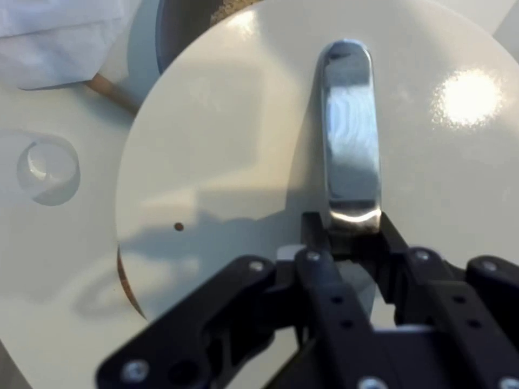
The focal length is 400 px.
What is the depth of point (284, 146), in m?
0.178
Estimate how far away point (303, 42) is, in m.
0.168
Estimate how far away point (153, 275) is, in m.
0.189
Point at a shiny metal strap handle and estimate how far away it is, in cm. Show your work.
Position in the image: (348, 103)
Opposite edges: (347, 40), (354, 235)
Span in the image = √((354 − 347)² + (235 − 40)²) = 195 px
True span ≈ 8.0 cm
Depth = focal length × true span ÷ span in the image = 400 × 8.0 ÷ 195 = 16.4 cm
